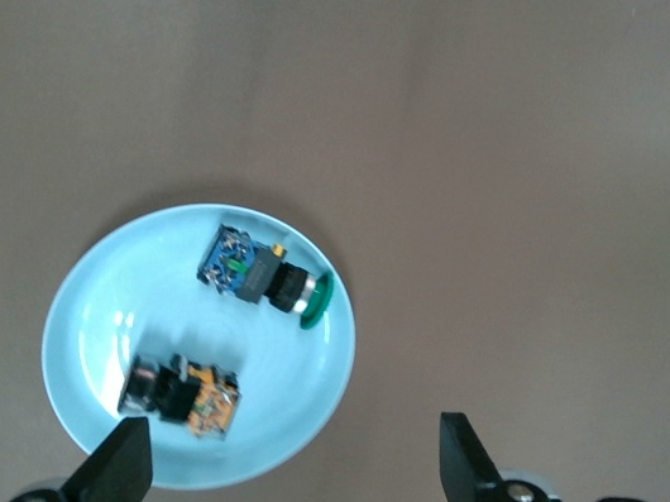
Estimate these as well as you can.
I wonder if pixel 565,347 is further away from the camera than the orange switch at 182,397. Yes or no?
yes
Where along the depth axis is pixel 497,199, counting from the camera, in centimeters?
About 35.3 cm.
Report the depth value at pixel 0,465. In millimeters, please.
I'd say 298 mm.
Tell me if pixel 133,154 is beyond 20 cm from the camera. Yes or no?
yes
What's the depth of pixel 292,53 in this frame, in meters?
Approximately 0.293 m.
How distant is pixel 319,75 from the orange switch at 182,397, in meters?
Best guess: 0.212 m.
